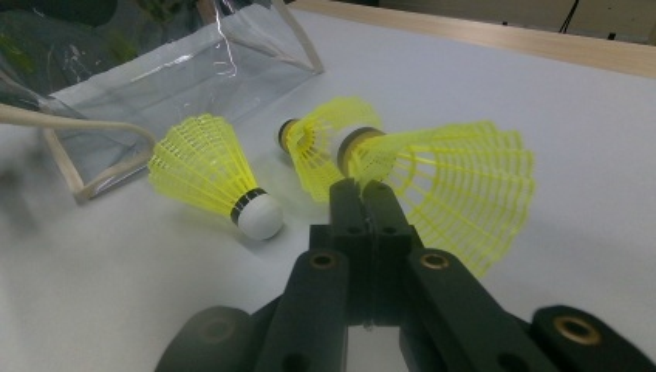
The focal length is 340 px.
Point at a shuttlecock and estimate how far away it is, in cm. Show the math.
Pixel: (201, 174)
Opposite edges: (161, 140), (268, 194)
Size in the image = sqrt((268 - 161)^2 + (194 - 140)^2) = 120 px
True size: about 6.8 cm
Depth = focal length * true size / size in the image = 340 * 6.8 / 120 = 19.3 cm
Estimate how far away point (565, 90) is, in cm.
25.3
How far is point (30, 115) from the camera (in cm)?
18.5
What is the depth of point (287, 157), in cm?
25.4
